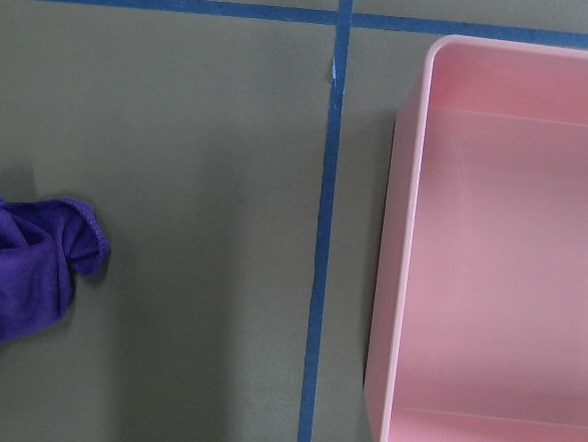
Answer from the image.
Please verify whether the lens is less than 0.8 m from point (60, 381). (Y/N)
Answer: Y.
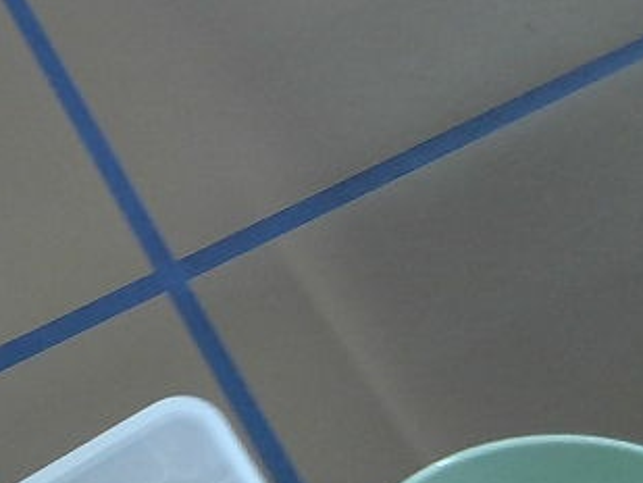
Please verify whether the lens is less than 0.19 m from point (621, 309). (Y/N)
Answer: N.
